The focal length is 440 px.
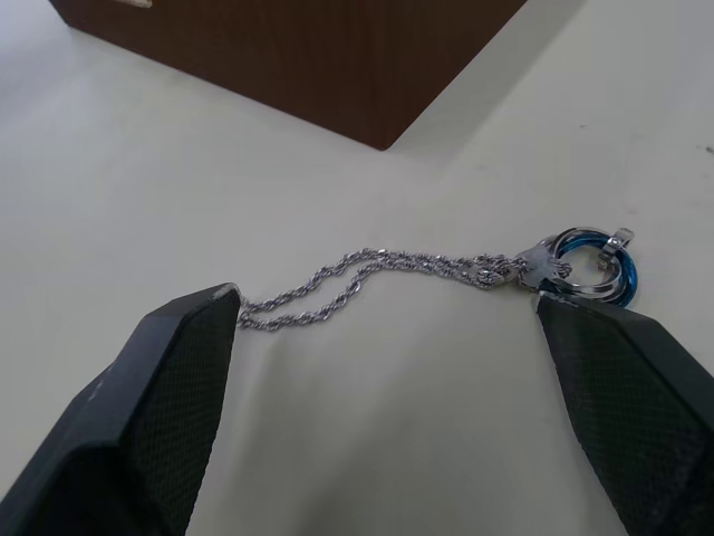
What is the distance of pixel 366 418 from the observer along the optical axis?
0.10 metres

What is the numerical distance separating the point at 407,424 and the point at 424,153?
0.282 ft

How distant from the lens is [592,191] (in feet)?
0.40

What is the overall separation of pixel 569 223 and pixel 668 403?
0.07 meters

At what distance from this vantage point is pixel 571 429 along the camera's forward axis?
9.0 cm

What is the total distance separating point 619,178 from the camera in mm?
123

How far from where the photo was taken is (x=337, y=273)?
122mm

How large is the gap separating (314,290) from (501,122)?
0.09m

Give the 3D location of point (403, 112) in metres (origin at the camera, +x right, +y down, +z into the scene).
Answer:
(0.015, -0.050, 0.142)

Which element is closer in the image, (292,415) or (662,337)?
(662,337)

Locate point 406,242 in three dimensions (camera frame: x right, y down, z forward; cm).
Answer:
(1.4, -0.7, 12.4)

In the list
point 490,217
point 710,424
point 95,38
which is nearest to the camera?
point 710,424

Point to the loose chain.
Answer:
(386, 260)

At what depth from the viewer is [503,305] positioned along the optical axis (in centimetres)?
10.8

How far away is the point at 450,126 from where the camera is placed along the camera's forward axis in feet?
0.48

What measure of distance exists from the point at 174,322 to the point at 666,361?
7.7 cm

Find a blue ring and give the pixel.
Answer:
(588, 269)

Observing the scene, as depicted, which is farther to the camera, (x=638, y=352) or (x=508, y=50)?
(x=508, y=50)

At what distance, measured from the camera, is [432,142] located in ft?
0.47
